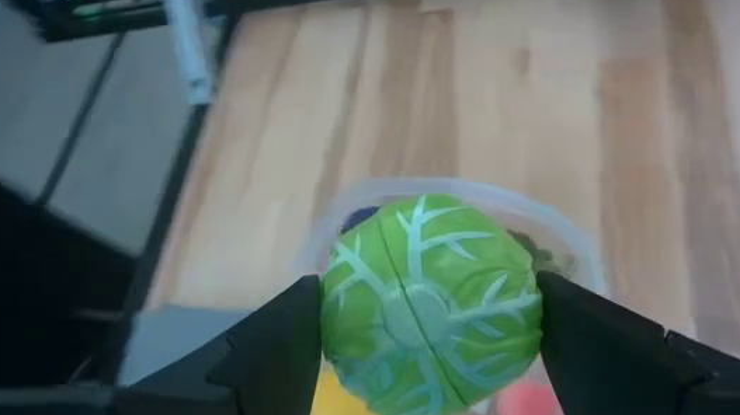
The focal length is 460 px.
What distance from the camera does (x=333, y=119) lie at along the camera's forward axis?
14.27 inches

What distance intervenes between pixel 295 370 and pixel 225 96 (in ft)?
1.235

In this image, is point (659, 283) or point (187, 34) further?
point (187, 34)

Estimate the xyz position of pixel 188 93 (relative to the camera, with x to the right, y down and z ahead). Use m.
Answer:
(-0.167, -0.106, 0.429)

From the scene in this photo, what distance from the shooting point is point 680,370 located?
2.33 inches

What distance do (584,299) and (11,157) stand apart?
1.898ft

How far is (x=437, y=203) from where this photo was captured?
0.333 ft

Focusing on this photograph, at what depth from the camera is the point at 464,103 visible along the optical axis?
32.9 centimetres

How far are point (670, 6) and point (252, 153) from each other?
0.325 metres

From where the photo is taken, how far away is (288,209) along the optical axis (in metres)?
0.342

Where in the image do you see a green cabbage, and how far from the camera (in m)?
(428, 307), 0.087 m

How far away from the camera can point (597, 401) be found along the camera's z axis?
77 millimetres

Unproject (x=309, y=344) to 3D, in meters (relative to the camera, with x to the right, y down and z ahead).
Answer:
(-0.012, 0.027, 0.091)

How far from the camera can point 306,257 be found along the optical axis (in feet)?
1.005

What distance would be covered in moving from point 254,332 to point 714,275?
10.07 inches

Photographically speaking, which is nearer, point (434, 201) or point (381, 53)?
point (434, 201)

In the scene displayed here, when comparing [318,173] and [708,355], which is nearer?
[708,355]

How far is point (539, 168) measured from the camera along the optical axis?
0.289 m
